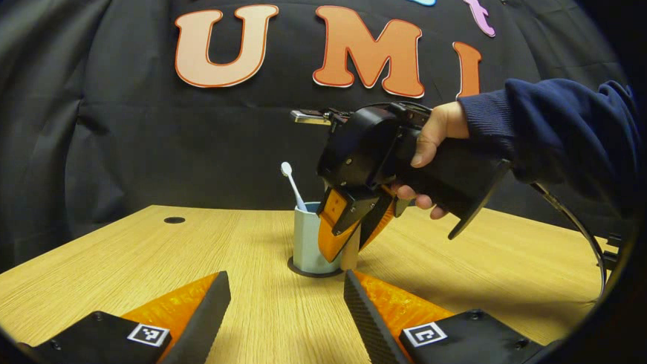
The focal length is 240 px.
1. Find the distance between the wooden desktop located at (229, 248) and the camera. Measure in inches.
Looks like 16.3in.
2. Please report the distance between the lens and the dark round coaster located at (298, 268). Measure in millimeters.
It's about 355mm away.
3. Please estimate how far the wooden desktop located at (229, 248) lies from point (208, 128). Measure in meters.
Roughly 0.407m in a straight line.
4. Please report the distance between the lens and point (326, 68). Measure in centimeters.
Looks like 64.1cm.
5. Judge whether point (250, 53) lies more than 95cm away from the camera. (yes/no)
No
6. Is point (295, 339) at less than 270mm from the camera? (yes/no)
Yes
